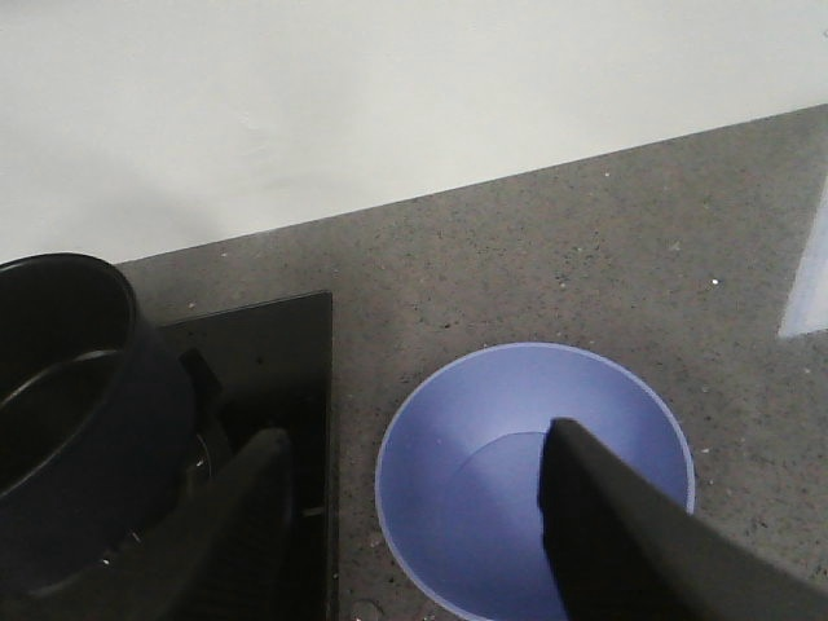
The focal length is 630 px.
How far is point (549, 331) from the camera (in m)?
0.45
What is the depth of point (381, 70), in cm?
48.9
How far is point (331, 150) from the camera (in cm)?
53.7
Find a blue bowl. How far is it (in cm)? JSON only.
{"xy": [458, 468], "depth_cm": 37.0}
